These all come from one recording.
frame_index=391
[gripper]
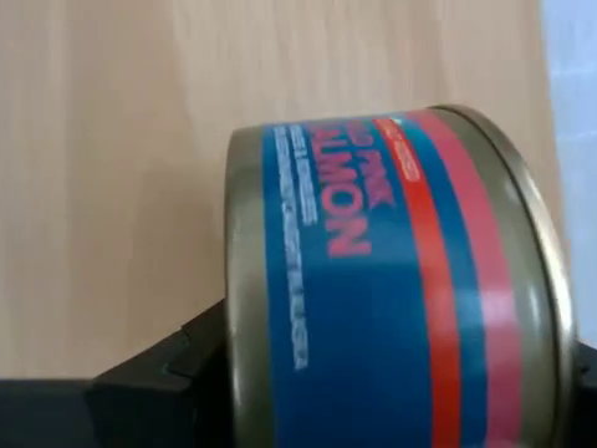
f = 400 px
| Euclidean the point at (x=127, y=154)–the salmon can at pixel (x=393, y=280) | 95 millimetres. |
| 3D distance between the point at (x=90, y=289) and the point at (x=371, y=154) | 98 millimetres. |
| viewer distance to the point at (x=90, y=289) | 123 millimetres. |
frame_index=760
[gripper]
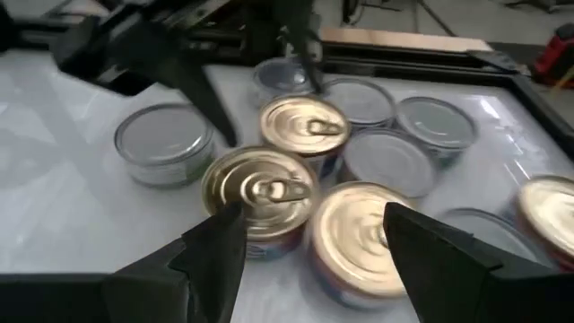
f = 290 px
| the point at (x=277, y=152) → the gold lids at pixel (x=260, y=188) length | 39 millimetres. |
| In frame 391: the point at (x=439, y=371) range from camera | 54 millimetres. |
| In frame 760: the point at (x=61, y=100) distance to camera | 338 millimetres. |
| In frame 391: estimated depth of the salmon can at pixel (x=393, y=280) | 56 millimetres. |
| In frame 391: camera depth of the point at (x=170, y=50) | 120 millimetres. |
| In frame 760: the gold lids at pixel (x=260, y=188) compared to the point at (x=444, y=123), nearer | The gold lids at pixel (x=260, y=188). |
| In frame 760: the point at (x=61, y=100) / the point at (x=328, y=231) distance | 349 millimetres. |
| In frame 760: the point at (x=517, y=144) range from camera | 337 millimetres. |
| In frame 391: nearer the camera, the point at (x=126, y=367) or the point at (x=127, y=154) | The point at (x=126, y=367). |
